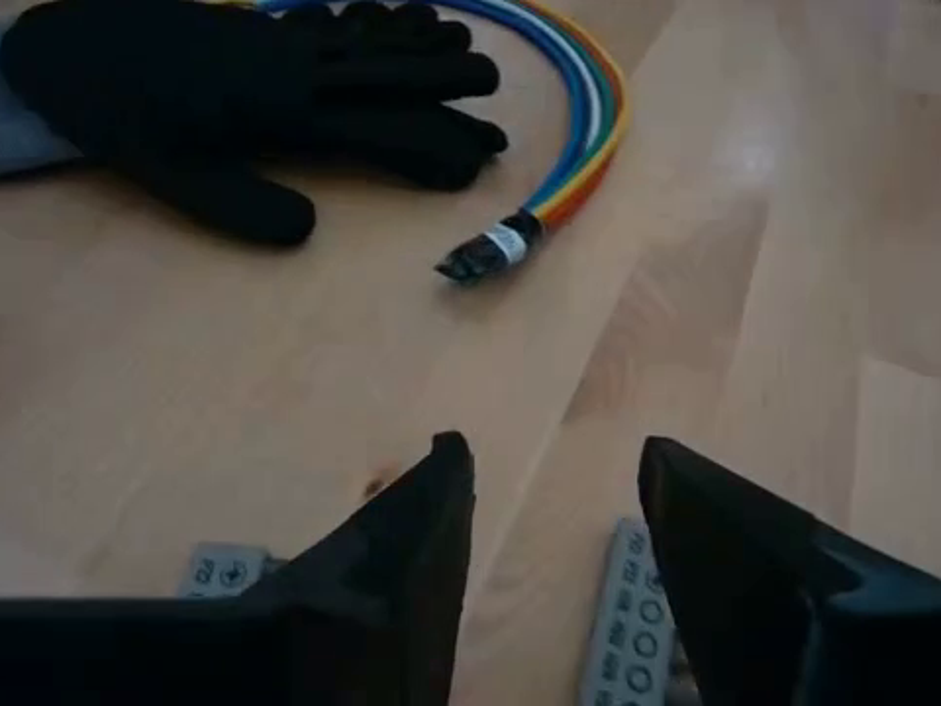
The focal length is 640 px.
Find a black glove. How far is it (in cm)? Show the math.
Location: (185, 89)
Edge pixels: (45, 120), (490, 125)
Span in pixels = sqrt((490 - 45)^2 + (125 - 120)^2) = 445 px
Actual span ≈ 16.6 cm
Depth = focal length * actual span / span in pixels = 640 * 16.6 / 445 = 23.9 cm
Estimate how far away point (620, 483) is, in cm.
18.3
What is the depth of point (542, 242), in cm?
24.5
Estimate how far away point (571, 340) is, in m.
0.21
